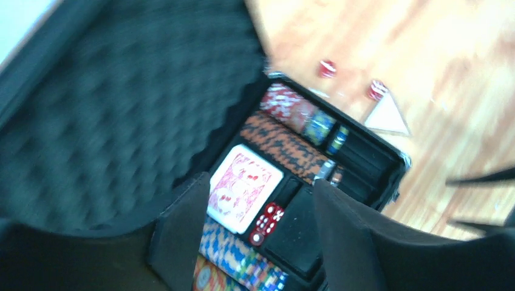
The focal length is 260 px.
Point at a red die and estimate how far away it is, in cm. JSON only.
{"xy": [378, 90], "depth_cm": 35.8}
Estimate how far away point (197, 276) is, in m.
0.311
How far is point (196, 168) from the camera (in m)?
0.319
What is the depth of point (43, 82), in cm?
14.3
